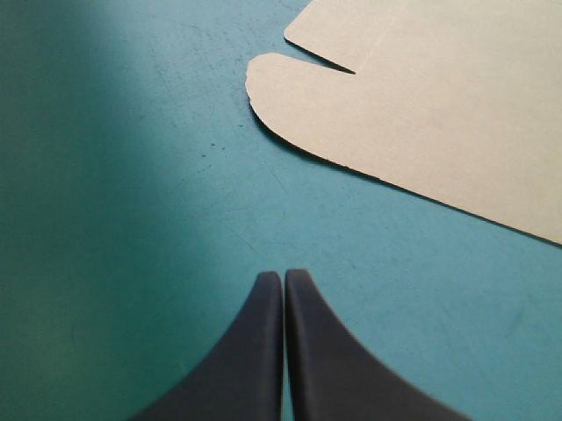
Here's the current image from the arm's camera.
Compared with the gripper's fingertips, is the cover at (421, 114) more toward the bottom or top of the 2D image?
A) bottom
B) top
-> B) top
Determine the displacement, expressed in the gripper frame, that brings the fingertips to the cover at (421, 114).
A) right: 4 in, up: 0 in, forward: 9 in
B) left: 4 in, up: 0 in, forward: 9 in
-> A) right: 4 in, up: 0 in, forward: 9 in
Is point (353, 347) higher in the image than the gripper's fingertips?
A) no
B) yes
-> A) no
